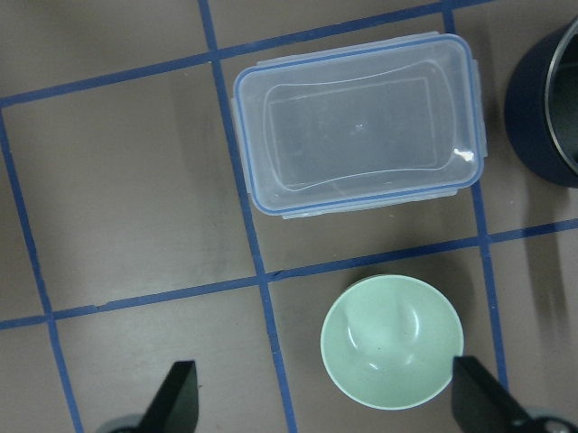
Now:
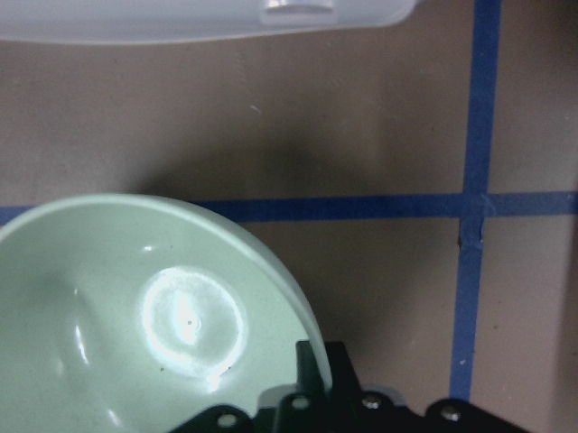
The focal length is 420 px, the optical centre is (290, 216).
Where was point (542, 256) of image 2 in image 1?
[515, 256]
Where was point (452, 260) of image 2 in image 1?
[479, 263]
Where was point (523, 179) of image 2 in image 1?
[500, 227]
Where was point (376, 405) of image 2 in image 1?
on the gripper
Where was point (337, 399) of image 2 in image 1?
on the gripper
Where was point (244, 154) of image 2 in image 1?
[389, 234]
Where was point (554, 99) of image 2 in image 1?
[504, 196]
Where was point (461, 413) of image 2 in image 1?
on the gripper
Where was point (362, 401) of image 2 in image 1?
on the gripper
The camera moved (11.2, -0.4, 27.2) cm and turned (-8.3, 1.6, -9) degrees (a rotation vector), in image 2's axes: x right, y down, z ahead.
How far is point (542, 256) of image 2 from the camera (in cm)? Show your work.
In image 1: (515, 256)
Lens distortion: small
With the camera's turn undone = (515, 256) rotated by (8.3, -1.6, 9) degrees = (494, 228)
Parallax in x = 494 - 542 = -48 px
Pixels from centre = 494 - 290 = 204 px
Depth = (focal length * move right - pixels from centre * move ahead) / parallax = (420 * 11.2 - 204 * 27.2) / (-48) = (4704 - 5548.8) / (-48) = -844.8 / (-48) = 17.6 cm
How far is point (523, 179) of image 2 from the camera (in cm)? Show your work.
In image 1: (500, 227)
Lens distortion: small
With the camera's turn undone = (500, 227) rotated by (8.3, -1.6, 9) degrees = (486, 198)
Parallax in x = 486 - 523 = -37 px
Pixels from centre = 486 - 290 = 196 px
Depth = (focal length * move right - pixels from centre * move ahead) / parallax = (420 * 11.2 - 196 * 27.2) / (-37) = (4704 - 5331.2) / (-37) = -627.2 / (-37) = 17.0 cm
